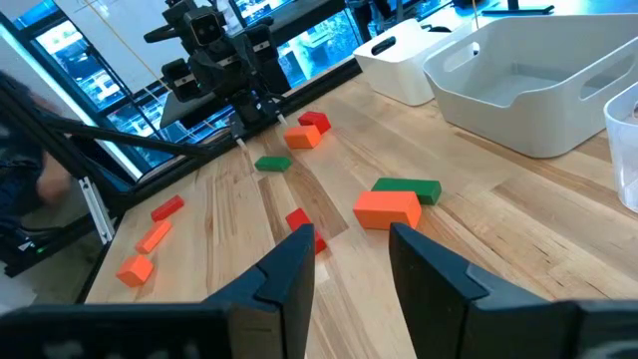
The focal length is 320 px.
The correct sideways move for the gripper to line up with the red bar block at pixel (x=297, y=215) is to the left.
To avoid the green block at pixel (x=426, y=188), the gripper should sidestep left.
